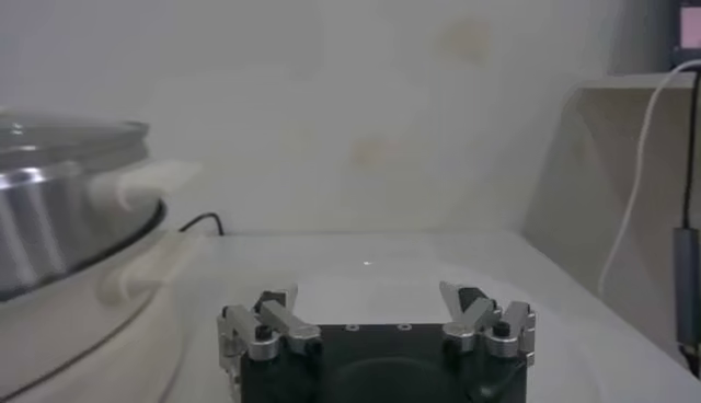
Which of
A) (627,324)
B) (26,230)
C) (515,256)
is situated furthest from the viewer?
(515,256)

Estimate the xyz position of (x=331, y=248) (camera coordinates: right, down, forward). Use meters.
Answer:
(-0.036, 0.064, 0.584)

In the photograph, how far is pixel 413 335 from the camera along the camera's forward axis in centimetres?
15.8

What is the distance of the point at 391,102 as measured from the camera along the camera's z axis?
0.587m

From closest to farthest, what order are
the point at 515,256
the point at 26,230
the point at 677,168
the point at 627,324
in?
the point at 26,230 < the point at 627,324 < the point at 515,256 < the point at 677,168

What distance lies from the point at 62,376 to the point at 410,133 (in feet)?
1.718

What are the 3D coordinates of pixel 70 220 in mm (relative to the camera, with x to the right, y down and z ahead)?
(-166, 7, 210)

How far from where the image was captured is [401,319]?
0.406m

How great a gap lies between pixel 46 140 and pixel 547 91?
2.123ft

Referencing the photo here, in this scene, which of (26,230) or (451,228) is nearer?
(26,230)

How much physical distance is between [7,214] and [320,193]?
46.5 cm

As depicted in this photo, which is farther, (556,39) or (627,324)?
(556,39)

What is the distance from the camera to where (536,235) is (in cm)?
67.0

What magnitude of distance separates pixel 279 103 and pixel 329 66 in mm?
98

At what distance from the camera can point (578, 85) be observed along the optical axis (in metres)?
0.589

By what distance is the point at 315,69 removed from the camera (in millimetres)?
569

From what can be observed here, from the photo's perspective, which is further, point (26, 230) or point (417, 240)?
point (417, 240)

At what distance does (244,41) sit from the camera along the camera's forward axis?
0.554 meters

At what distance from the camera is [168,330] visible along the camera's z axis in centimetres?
31.4

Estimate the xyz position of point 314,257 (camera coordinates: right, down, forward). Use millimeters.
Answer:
(-59, 76, 556)

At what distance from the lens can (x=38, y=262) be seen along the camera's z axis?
0.639 ft

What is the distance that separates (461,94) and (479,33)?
0.094 meters

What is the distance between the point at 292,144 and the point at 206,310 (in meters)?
0.296
